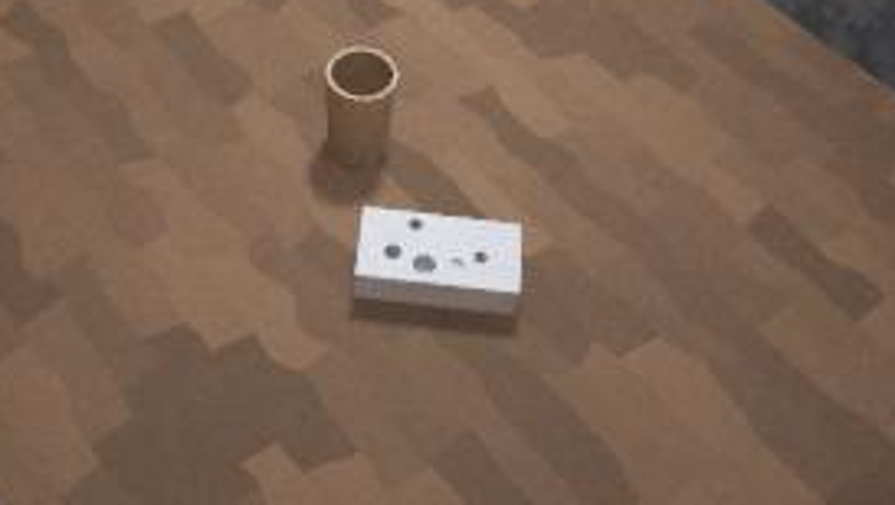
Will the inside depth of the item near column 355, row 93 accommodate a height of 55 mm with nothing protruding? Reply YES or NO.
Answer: YES
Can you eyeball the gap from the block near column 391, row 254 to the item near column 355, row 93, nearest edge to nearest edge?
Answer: Approximately 62 mm
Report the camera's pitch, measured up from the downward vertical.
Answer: Approximately 33°
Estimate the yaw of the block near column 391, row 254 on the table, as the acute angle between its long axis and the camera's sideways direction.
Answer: Approximately 3°
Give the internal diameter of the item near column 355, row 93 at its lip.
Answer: Approximately 47 mm
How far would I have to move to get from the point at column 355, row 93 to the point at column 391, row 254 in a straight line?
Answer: Approximately 146 mm
